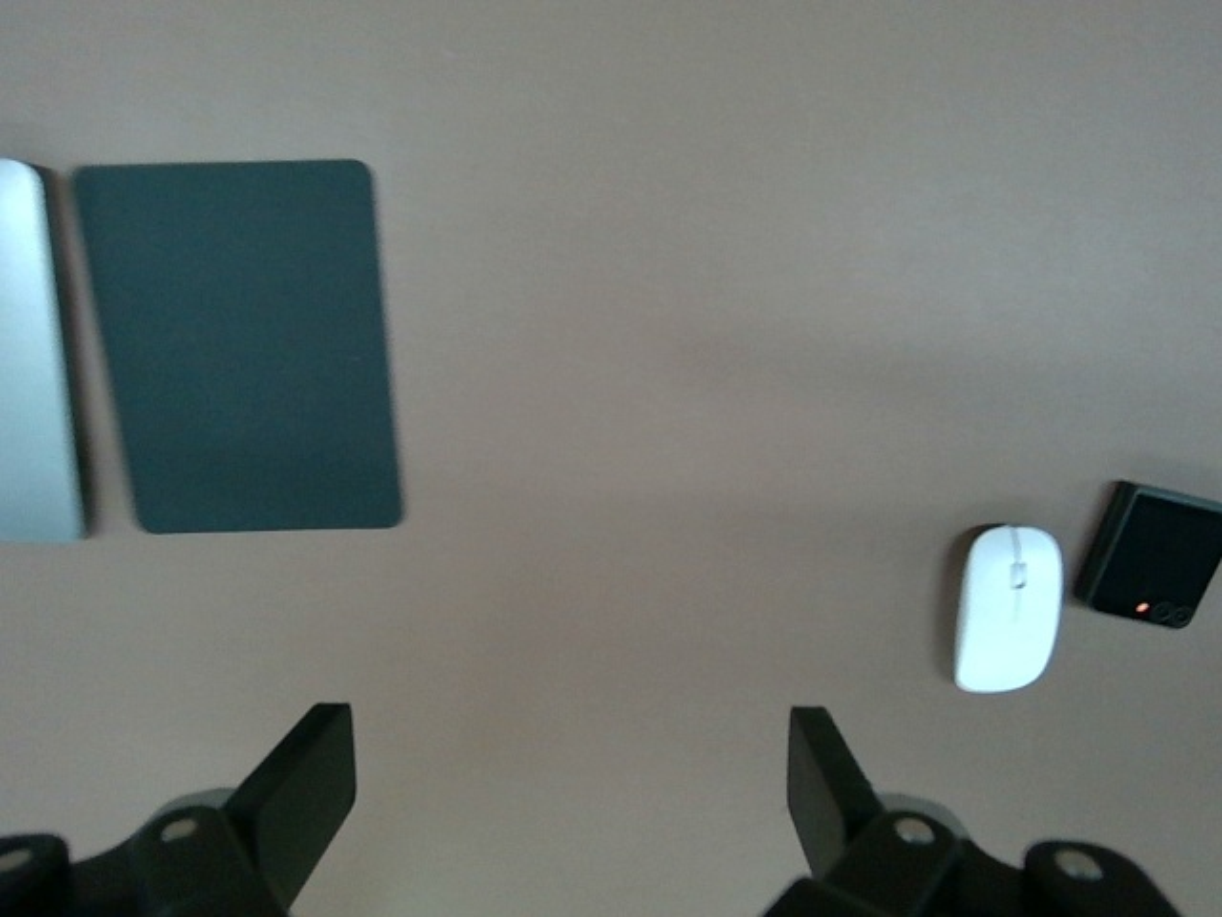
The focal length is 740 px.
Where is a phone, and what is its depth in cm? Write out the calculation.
Position in the image: (1152, 554)
Opposite edges: (1138, 619), (1167, 492)
Size in the image = √((1167 − 1138)² + (619 − 492)²) = 130 px
Physical size ≈ 8.3 cm
Distance = focal length × physical size / size in the image = 740 × 8.3 / 130 = 47.2 cm
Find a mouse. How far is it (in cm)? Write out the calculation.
Position in the image: (1007, 606)
Opposite edges: (958, 604), (1061, 616)
Size in the image = √((1061 − 958)² + (616 − 604)²) = 104 px
Physical size ≈ 6.5 cm
Distance = focal length × physical size / size in the image = 740 × 6.5 / 104 = 46.2 cm
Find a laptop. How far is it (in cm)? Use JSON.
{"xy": [33, 354], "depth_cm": 40.6}
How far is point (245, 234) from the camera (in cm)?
40.2
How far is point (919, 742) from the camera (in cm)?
49.8
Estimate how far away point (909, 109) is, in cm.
39.9
